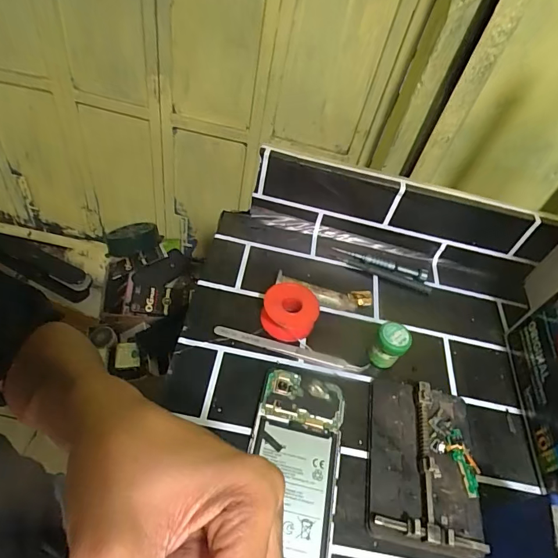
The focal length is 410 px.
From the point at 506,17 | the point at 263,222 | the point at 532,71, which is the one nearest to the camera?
the point at 263,222

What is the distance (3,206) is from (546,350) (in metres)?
1.483

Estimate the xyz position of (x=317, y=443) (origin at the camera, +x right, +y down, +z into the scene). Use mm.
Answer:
(32, 134, 336)

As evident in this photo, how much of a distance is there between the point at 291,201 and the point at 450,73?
506 millimetres

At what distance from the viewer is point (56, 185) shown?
1.244 metres

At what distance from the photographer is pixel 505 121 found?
31.09 inches

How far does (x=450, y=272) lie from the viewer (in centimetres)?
52.0

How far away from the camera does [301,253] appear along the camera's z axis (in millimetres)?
476

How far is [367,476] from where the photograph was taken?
334mm

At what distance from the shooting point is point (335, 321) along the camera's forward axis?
429 mm

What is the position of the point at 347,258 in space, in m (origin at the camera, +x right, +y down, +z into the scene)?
(0.080, -0.023, 0.480)

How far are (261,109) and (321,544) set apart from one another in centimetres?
92.2

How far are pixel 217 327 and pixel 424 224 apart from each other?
26.5cm

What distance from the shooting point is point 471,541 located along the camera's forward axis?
302 millimetres

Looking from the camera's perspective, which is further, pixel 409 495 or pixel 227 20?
pixel 227 20

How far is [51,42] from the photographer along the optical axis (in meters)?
0.943

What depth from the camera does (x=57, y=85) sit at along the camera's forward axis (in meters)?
1.005

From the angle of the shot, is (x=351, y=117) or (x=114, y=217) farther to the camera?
(x=114, y=217)

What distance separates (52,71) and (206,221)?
0.530 metres

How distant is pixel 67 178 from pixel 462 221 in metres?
1.153

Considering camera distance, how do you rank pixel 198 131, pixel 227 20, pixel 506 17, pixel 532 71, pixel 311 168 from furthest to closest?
pixel 198 131, pixel 227 20, pixel 532 71, pixel 506 17, pixel 311 168

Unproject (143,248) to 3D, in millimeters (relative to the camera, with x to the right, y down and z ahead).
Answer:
(-396, -89, 1205)

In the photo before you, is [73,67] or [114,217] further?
[114,217]
